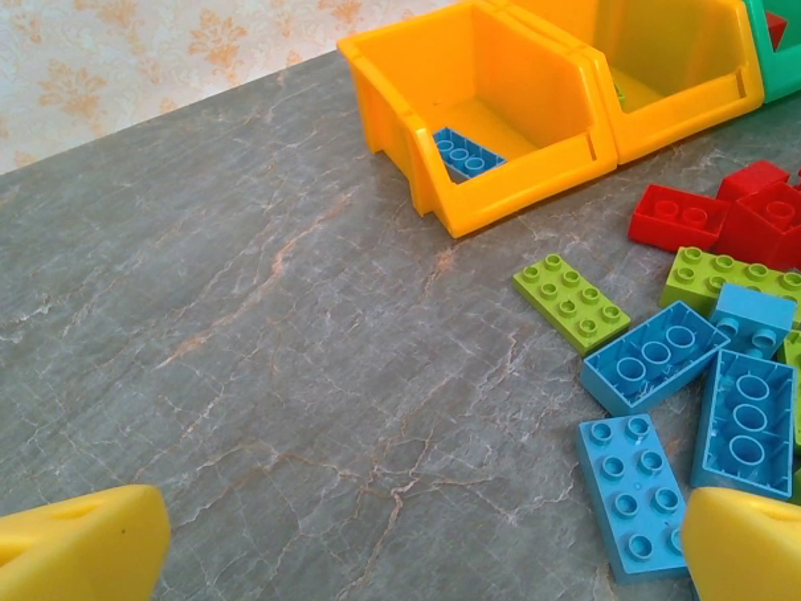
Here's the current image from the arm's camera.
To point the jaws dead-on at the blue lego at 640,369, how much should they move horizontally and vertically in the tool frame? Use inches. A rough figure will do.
right by 4 inches, then down by 2 inches

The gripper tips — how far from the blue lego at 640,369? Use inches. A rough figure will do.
7 inches

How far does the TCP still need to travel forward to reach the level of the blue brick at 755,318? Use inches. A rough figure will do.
6 inches

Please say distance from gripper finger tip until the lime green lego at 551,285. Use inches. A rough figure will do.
9 inches

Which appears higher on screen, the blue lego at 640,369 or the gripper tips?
the blue lego at 640,369

